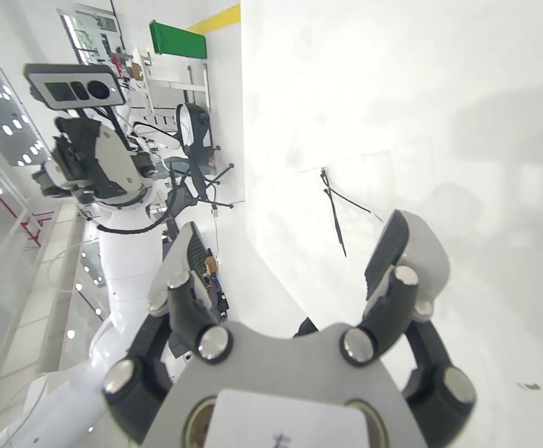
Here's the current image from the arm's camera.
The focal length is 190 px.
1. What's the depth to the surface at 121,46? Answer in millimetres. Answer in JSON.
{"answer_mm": 4532}
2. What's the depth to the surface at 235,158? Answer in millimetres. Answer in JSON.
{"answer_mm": 2178}
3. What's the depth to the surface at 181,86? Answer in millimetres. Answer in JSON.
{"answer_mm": 2180}
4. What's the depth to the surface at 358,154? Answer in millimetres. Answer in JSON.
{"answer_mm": 197}
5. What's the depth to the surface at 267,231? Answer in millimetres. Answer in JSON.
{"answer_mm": 414}
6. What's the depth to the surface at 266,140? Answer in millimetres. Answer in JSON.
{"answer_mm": 331}
